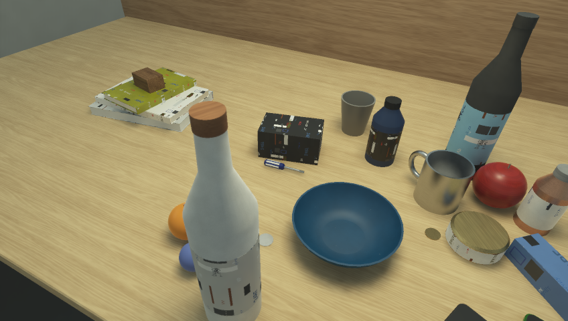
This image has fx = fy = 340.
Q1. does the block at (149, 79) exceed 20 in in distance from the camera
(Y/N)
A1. Y

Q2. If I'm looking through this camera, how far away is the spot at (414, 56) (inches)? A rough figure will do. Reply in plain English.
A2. It's about 40 in away.

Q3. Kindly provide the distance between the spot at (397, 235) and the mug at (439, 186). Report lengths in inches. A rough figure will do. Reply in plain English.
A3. approx 5 in

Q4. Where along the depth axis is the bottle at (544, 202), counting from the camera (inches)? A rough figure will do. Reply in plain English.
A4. Maybe 21 in.

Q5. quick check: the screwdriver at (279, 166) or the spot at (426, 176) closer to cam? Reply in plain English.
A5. Closer: the spot at (426, 176)

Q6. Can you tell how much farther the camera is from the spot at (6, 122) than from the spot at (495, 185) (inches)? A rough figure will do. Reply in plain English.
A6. 9 in behind.

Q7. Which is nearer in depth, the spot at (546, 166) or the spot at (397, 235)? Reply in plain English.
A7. The spot at (397, 235) is the nearer one.

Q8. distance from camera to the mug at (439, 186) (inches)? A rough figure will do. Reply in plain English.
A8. That's 22 in.

